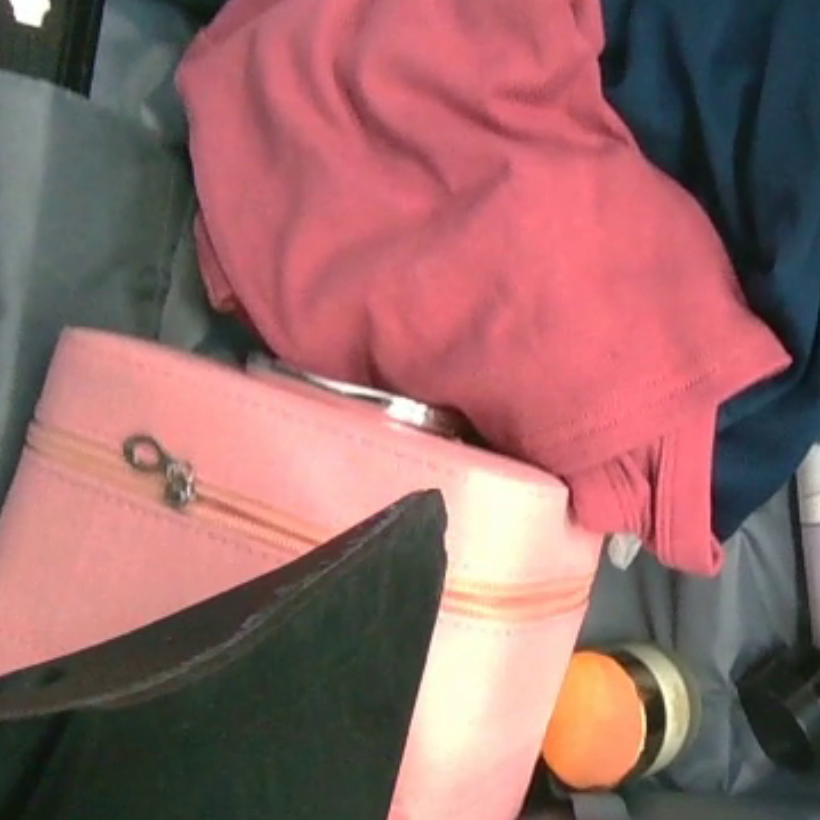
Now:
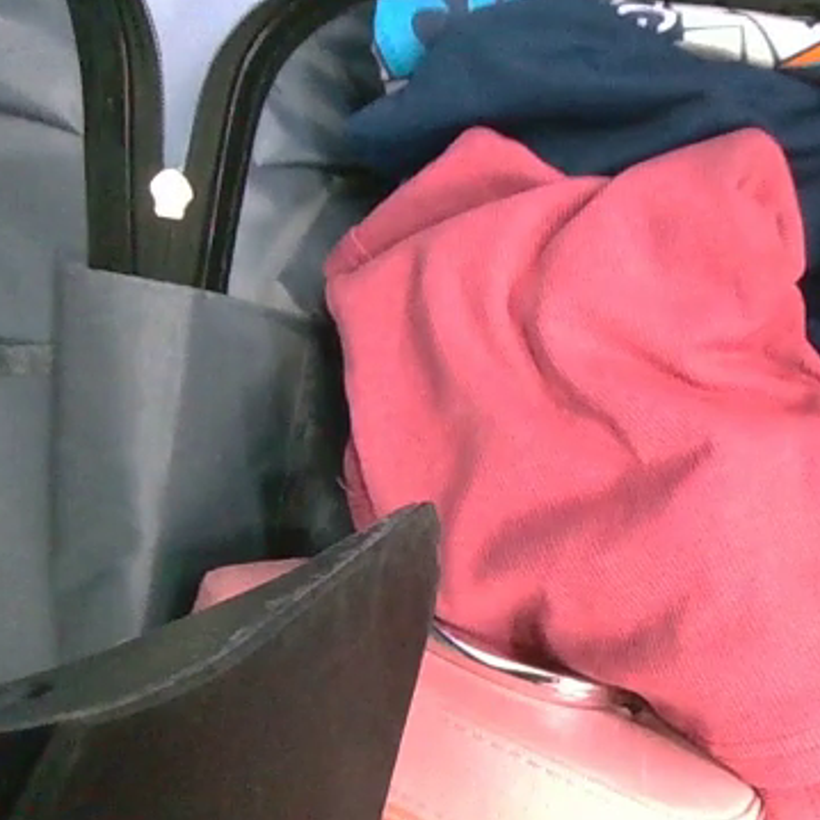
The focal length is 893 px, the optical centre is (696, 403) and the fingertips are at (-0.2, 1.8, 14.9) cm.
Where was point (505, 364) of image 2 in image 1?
[330, 117]
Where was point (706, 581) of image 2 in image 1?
[507, 284]
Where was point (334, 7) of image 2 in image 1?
out of view
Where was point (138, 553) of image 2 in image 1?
[4, 322]
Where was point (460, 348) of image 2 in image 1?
[290, 108]
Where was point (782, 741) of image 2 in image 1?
[578, 422]
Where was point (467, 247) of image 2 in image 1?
[295, 24]
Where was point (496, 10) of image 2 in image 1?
out of view
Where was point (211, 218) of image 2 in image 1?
[69, 27]
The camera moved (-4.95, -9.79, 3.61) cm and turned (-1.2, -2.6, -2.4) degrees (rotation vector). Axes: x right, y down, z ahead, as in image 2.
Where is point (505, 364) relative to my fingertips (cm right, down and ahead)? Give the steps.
Match in image 1: (330, 117)
Lens distortion: small
Without the rotation = (330, 117) rotated by (1.2, 2.6, 2.4) degrees = (387, 87)
Shift in y = 87 − 364 = -277 px
Pixels from centre = 87 − 403 = -316 px
Depth = (focal length × move down − pixels from centre × move ahead) / shift = (893 × (-9.79) − (-316) × 3.61) / (-277) = (-8742.47 − (-1140.76)) / (-277) = -7601.71 / (-277) = 27.4 cm
Right of the camera = (x − centre x) × depth / focal length = (505 − 696) × 27.4 / 893 = -5.9 cm
Down from the camera = (y − centre y) × depth / focal length = (364 − 403) × 27.4 / 893 = -1.2 cm
From the fingertips = (right, down, depth) − fingertips = (-5.9, -1.2, 27.4) − (-0.2, 1.8, 14.9) = (-5.7, -3.0, 12.5) cm
Between the fingers? no
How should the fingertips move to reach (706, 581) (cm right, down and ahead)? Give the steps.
Match in image 1: (507, 284)
Lens distortion: small
Without the rotation = (507, 284) rotated by (1.2, 2.6, 2.4) degrees = (554, 259)
Shift in y = 259 − 581 = -322 px
Pixels from centre = 259 − 403 = -144 px
Depth = (focal length × move down − pixels from centre × move ahead) / shift = (893 × (-9.79) − (-144) × 3.61) / (-322) = (-8742.47 − (-519.84)) / (-322) = -8222.63 / (-322) = 25.5 cm
Right of the camera = (x − centre x) × depth / focal length = (706 − 696) × 25.5 / 893 = 0.3 cm
Down from the camera = (y − centre y) × depth / focal length = (581 − 403) × 25.5 / 893 = 5.1 cm
From the fingertips = (right, down, depth) − fingertips = (0.3, 5.1, 25.5) − (-0.2, 1.8, 14.9) = (0.5, 3.3, 10.6) cm
Between the fingers? no
